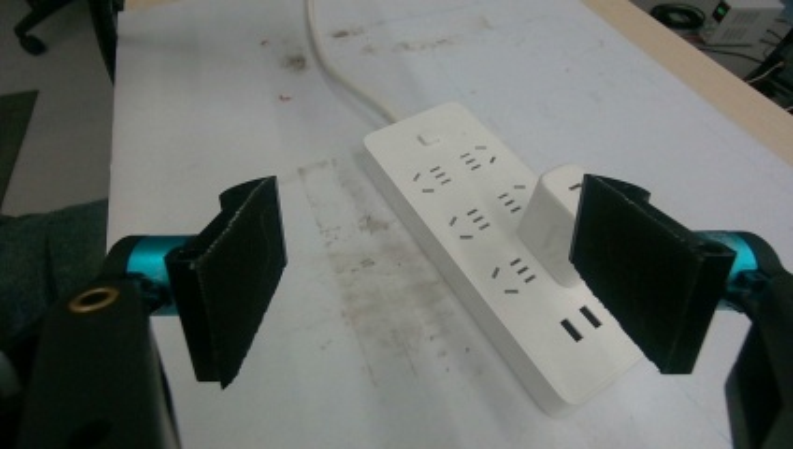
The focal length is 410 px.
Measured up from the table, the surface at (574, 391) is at 2.9 cm.
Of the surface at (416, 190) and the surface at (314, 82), the surface at (314, 82) is lower.
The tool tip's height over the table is 13.8 cm.
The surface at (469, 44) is 0.0 cm above the table.
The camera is 23.3 cm above the table.
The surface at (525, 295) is 2.9 cm above the table.
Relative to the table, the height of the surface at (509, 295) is 2.9 cm.
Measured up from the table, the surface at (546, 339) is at 2.9 cm.
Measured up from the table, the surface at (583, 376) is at 2.9 cm.
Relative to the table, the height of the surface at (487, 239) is 2.9 cm.
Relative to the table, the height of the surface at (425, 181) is 2.9 cm.
